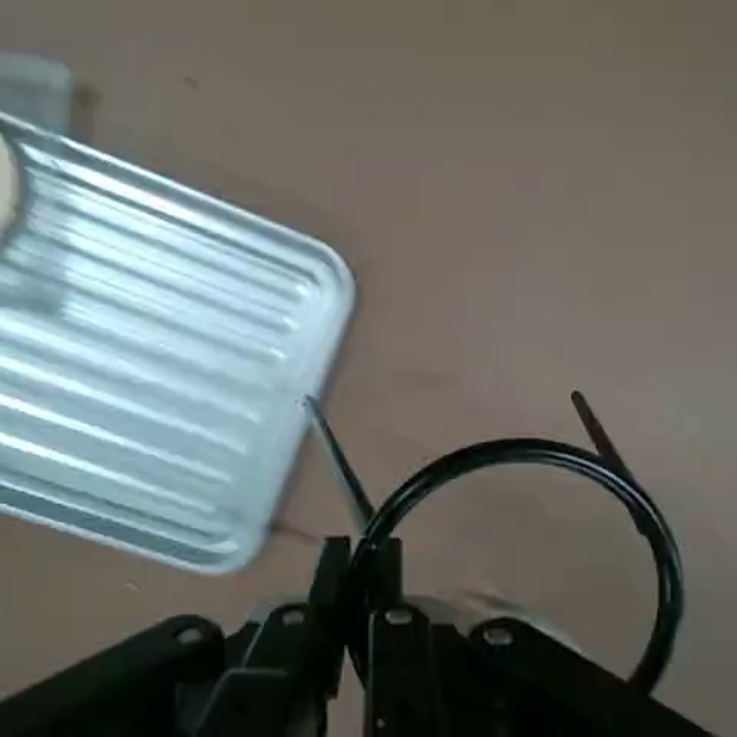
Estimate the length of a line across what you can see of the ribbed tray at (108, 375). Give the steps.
Actual size ≈ 19.8 cm
Edges: (37, 520), (169, 181)
Size in the image = √((169 - 37)² + (520 - 181)²) = 364 px
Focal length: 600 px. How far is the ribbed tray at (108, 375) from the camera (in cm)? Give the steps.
Distance = focal length · actual size / size in the image = 600 · 19.8 / 364 = 32.6 cm
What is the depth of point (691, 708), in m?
0.395
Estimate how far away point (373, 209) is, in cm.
34.5
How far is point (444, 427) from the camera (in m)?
0.359
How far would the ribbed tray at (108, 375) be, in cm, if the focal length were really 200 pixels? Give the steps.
Distance = focal length · actual size / size in the image = 200 · 19.8 / 364 = 10.9 cm
